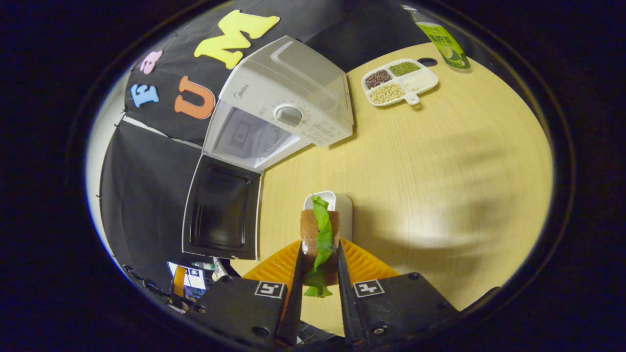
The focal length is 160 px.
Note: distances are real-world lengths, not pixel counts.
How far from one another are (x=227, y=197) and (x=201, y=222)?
0.409 ft

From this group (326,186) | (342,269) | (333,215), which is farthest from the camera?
(326,186)

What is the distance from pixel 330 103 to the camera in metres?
0.232

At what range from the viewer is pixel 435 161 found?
6.30 inches

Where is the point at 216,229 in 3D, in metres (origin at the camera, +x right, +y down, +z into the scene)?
(-0.281, 0.159, 0.361)

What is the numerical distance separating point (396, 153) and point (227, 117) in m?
0.322

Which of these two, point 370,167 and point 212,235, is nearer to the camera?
point 370,167

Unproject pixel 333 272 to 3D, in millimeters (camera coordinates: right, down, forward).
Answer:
(15, 85, 106)

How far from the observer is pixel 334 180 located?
0.946 ft

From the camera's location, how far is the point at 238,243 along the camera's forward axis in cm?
38.4

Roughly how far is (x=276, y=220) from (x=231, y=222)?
0.146 m

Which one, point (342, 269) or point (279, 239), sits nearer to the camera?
point (342, 269)

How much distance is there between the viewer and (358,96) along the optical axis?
0.307m

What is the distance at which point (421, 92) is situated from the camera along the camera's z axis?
0.183m

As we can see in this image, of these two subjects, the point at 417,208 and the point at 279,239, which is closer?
the point at 417,208

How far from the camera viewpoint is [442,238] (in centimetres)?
12.4

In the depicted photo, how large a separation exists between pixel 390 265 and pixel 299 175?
0.291 meters

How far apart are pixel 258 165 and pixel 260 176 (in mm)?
55

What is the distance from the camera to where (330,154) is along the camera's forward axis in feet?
1.041

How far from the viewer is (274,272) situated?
0.276 ft

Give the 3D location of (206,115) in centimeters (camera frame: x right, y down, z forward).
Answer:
(-60.1, -40.0, 64.5)

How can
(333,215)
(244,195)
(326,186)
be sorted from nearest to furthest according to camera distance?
(333,215), (326,186), (244,195)

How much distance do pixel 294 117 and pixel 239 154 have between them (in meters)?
0.317
